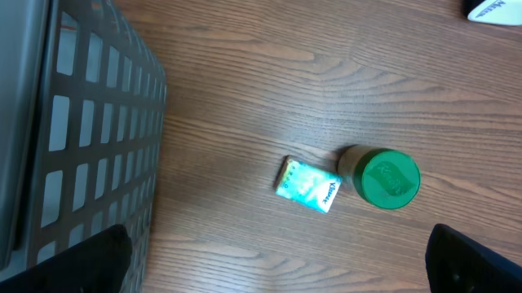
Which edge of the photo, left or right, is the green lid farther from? left
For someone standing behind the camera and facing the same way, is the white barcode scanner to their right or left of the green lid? right
